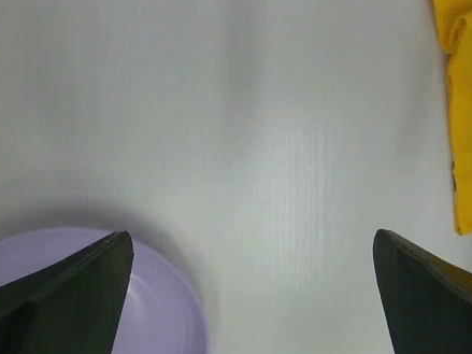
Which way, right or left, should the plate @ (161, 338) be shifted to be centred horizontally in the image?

right

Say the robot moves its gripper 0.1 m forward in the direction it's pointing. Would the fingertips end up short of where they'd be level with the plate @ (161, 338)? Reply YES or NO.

NO

